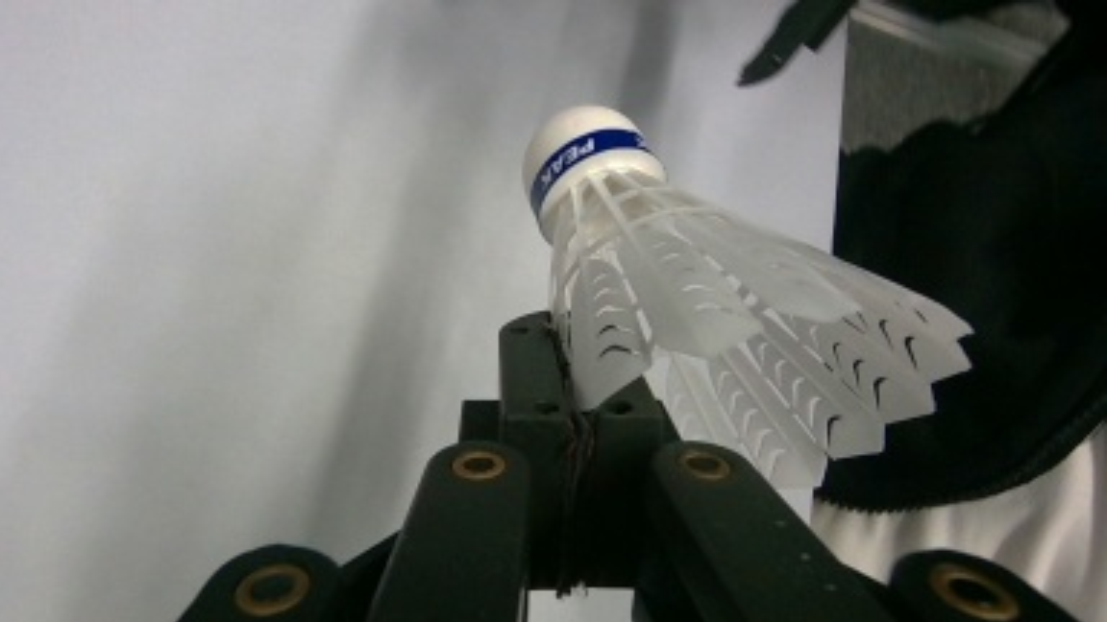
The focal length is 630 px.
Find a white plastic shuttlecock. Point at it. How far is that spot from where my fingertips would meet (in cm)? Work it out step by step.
Where the fingertips would meet: pixel (549, 387), depth: about 11.4 cm
White plastic shuttlecock: pixel (808, 349), depth: about 8.8 cm
Forward = object depth - fingertip depth = 8.8 - 11.4 = -2.6 cm
Right of the fingertips: about 3.5 cm
Down from the fingertips: about -0.7 cm
Distance = sqrt(forward^2 + right^2 + down^2) = sqrt((-2.6)^2 + 3.5^2 + (-0.7)^2) = 4.4 cm
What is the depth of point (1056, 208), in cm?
23.0
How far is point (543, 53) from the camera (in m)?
0.25
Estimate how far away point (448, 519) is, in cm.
6.5
